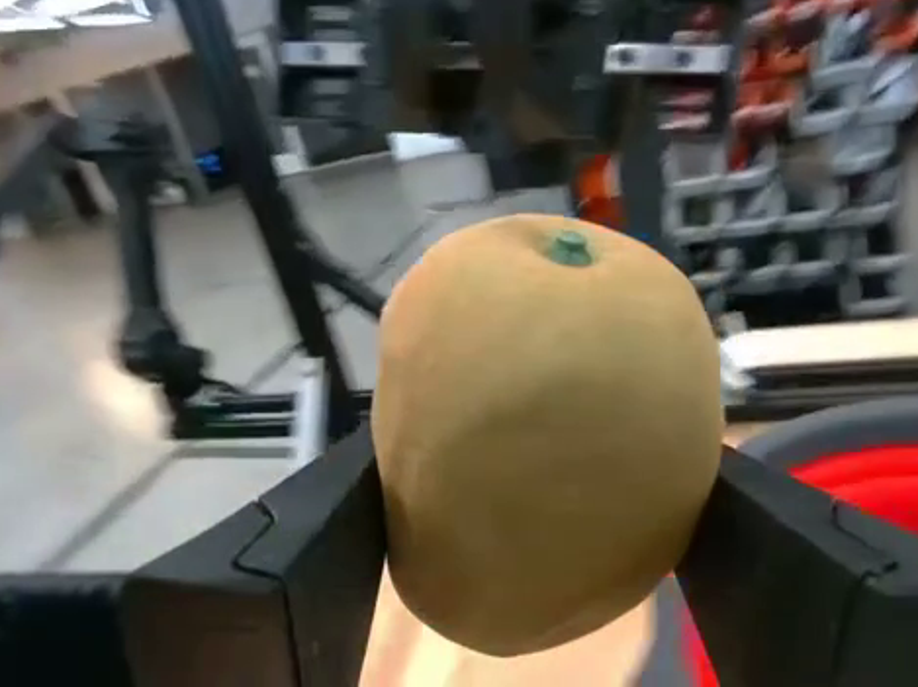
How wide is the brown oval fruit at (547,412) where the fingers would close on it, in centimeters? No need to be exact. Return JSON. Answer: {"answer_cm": 4}
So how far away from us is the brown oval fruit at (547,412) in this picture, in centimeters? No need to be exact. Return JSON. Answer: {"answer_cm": 8}
